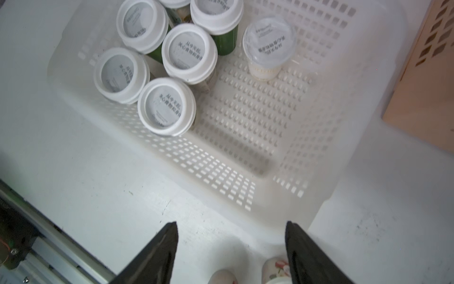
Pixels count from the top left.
how much do i slide the jaws over and up or down so they're lined up on the yogurt cup at (268, 37)
Measure in meters. Return JSON. Use signs: + is right and down.
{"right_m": 0.053, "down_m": -0.109}
Please say whether the white perforated plastic basket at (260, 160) lies to the right of the robot's hand. Return JSON.
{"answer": true}
How far ahead of the fingertips is the white perforated plastic basket, measured along the gripper's pointing direction? Measure in meters. Return JSON.
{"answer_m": 0.156}
please estimate depth for the yogurt cup at (268, 37)
Measure in meters. Return JSON.
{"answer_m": 0.216}
